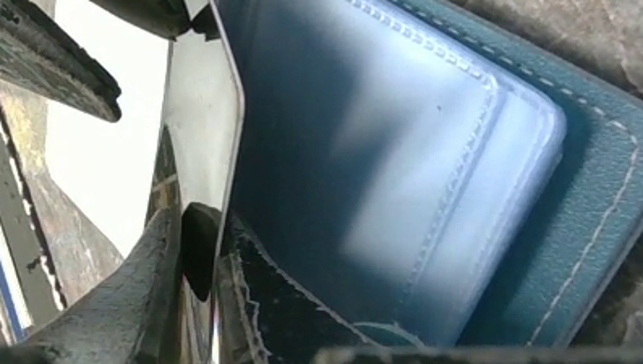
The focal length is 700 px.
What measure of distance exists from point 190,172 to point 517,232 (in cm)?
6.3

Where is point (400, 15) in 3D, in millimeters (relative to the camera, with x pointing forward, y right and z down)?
(106, 11, -25)

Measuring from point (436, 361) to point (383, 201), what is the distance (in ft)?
0.254

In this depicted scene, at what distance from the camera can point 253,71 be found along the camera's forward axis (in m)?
0.134

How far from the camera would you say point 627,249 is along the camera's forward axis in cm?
9.3

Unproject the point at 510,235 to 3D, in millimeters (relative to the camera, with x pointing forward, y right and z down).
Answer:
(97, 24, 7)

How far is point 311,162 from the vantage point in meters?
0.124

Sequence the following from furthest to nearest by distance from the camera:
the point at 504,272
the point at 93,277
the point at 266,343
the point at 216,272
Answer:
the point at 93,277, the point at 216,272, the point at 504,272, the point at 266,343

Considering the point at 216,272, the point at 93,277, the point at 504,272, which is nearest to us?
the point at 504,272

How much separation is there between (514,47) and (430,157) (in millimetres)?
19

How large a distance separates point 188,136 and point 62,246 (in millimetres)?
143

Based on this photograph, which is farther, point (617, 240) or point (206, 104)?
point (206, 104)

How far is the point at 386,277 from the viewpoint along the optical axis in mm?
114

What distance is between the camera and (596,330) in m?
0.103

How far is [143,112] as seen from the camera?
0.532 feet

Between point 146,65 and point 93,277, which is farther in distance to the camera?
point 93,277

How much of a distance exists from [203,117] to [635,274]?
73 mm

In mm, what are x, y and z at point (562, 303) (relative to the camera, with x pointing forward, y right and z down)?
(97, 31, 16)

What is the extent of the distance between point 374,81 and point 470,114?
0.018 metres

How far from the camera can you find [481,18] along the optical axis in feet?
0.345

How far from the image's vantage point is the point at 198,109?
0.427 feet

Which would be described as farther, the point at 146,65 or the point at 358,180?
the point at 146,65

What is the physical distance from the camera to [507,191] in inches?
3.76
